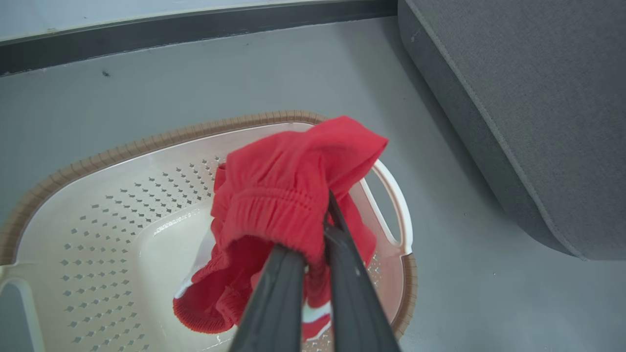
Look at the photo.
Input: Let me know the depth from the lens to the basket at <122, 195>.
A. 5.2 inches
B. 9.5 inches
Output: B
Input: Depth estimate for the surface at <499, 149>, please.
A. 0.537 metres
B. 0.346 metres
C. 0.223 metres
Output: B
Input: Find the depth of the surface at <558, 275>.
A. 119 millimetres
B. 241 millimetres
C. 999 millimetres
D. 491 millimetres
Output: D
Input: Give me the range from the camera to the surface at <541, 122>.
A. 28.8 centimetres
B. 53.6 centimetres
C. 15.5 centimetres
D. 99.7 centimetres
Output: A
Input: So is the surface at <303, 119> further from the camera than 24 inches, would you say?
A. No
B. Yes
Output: A
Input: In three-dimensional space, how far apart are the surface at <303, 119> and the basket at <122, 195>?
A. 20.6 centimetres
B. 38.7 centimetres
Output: A
